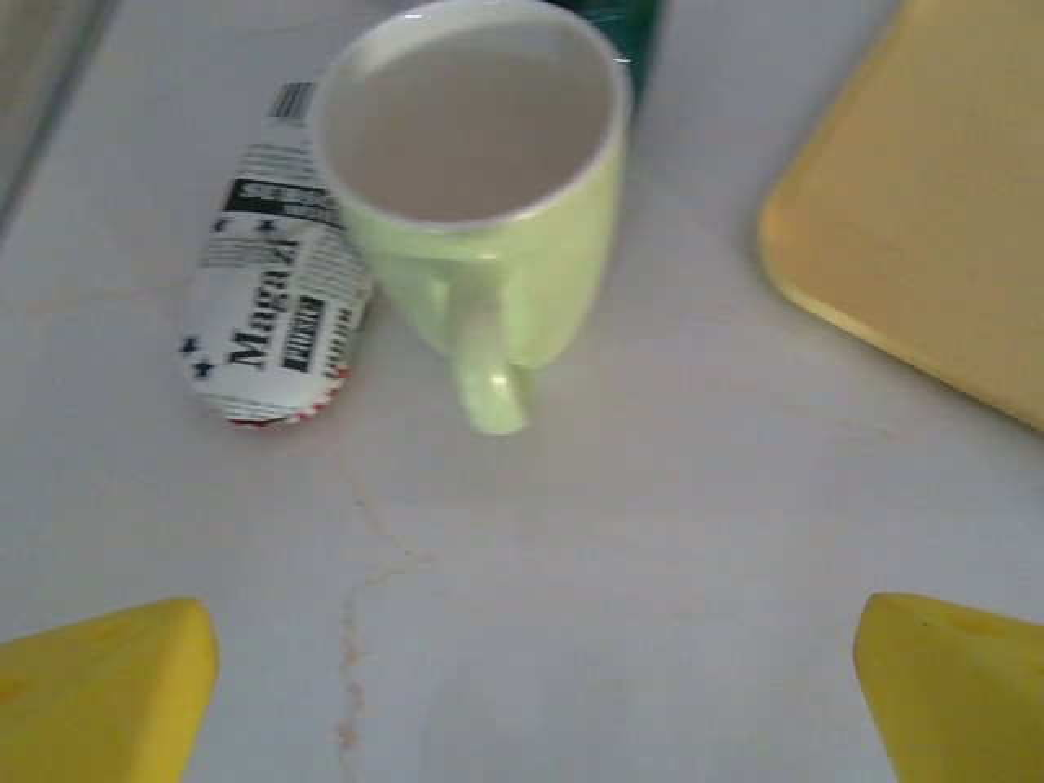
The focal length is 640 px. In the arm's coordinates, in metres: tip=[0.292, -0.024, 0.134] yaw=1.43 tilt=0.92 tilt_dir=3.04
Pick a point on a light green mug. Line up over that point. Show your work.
Light green mug: at (468, 123)
Where the gripper would land: (555, 673)
Error right in the image ≈ -0.018 m
Error up in the image ≈ 0.143 m
Image right, in the arm's axes = (cos(yaw), sin(yaw)) = (cos(1.43), sin(1.43)) = (0.140, 0.990)
Image up, in the arm's axes = (-sin(yaw), cos(yaw)) = (-0.990, 0.140)
Move = error right * image right + error up * image up = -0.018 * (0.140, 0.990) + 0.143 * (-0.990, 0.140) = (-0.144, 0.002) m
Target = tip + move = (0.292, -0.024) + (-0.144, 0.002) = (0.148, -0.022) m
Distance to move = sqrt((-0.144)^2 + 0.002^2) = 0.144 m
Lined up before the move (within 0.02 m)? 0.144 >= 0.02, so no
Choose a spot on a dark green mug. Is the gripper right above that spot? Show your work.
Dark green mug: at (632, 44)
Where the gripper would land: (555, 673)
Error right in the image ≈ 0.036 m
Error up in the image ≈ 0.204 m
Image right, in the arm's axes = (cos(yaw), sin(yaw)) = (cos(1.43), sin(1.43)) = (0.140, 0.990)
Image up, in the arm's axes = (-sin(yaw), cos(yaw)) = (-0.990, 0.140)
Move = error right * image right + error up * image up = 0.036 * (0.140, 0.990) + 0.204 * (-0.990, 0.140) = (-0.197, 0.064) m
Target = tip + move = (0.292, -0.024) + (-0.197, 0.064) = (0.095, 0.040) m
Distance to move = sqrt((-0.197)^2 + 0.064^2) = 0.207 m
Lined up (within 0.02 m)? 0.207 >= 0.02, so no
